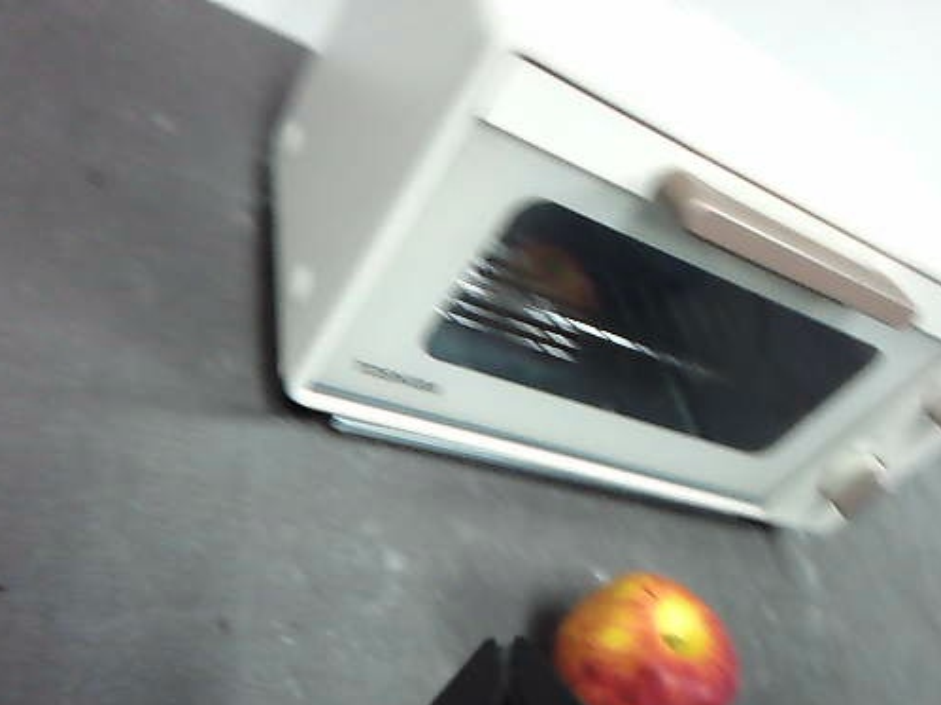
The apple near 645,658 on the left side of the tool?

nope

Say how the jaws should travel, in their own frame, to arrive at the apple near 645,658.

5.4 cm right, 12.7 cm down, 19.0 cm forward

